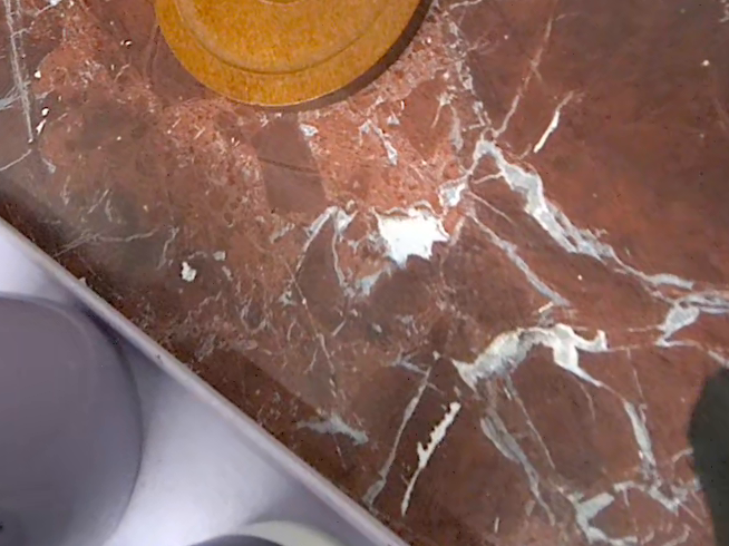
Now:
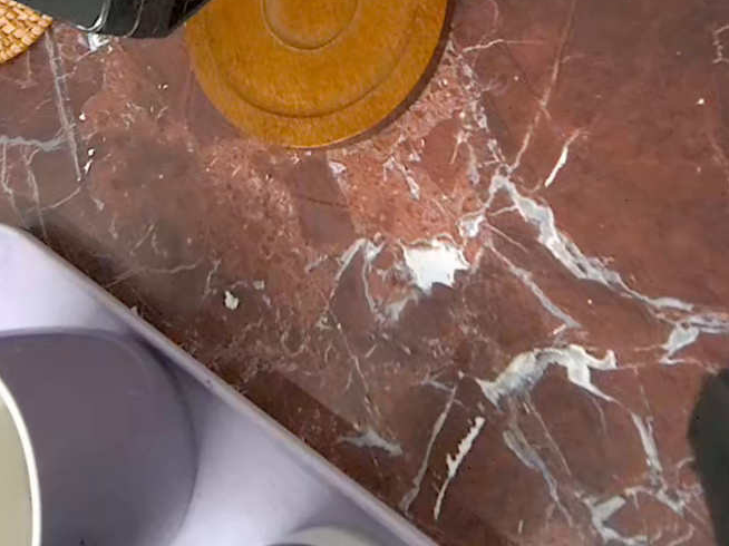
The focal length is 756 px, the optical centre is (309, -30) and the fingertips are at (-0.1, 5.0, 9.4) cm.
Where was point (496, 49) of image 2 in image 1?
[485, 6]
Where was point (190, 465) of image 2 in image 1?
[134, 448]
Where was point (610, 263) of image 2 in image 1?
[603, 235]
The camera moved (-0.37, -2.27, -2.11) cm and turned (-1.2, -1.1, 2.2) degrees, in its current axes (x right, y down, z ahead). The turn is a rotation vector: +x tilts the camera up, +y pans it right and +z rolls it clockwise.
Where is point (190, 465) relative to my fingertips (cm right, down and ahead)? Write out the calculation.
In image 1: (134, 448)
Lens distortion: small, but non-square pixels can throw off triangulation
Depth: about 26.3 cm
Right of the camera: about -4.1 cm
Down from the camera: about 16.1 cm
From the fingertips = (right, down, depth) - fingertips = (-4.1, 16.1, 26.3) - (-0.1, 5.0, 9.4) = (-4.0, 11.1, 16.9) cm
Between the fingers? no
